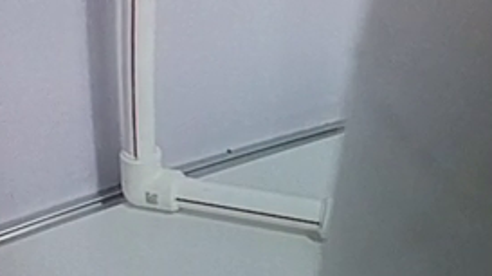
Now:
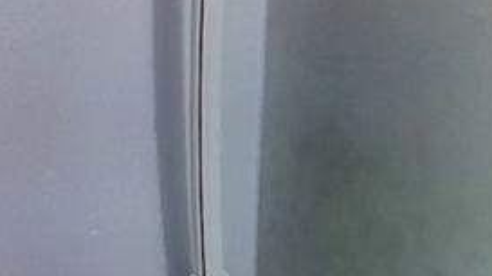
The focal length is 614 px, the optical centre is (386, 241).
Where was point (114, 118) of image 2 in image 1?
out of view
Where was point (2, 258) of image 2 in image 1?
out of view
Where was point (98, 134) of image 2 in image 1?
out of view
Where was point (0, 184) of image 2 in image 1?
out of view
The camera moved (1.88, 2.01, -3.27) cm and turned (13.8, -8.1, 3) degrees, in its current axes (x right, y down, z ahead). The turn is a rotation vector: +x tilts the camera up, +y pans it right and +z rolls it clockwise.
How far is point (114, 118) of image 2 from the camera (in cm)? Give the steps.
Match in image 1: out of view, so can't triangulate
Depth by eye ~ 45.2 cm
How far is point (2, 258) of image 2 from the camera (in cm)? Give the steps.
Match in image 1: out of view, so can't triangulate
Depth by eye ~ 42.9 cm
